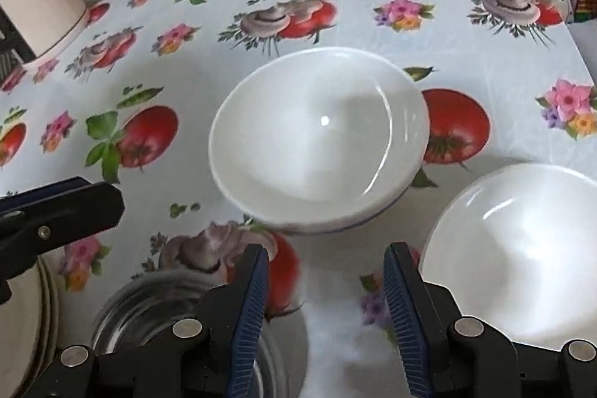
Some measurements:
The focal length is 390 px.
Question: the white bowl @ (317, 139) how wide
Answer: Around 11.0 centimeters, I'd say.

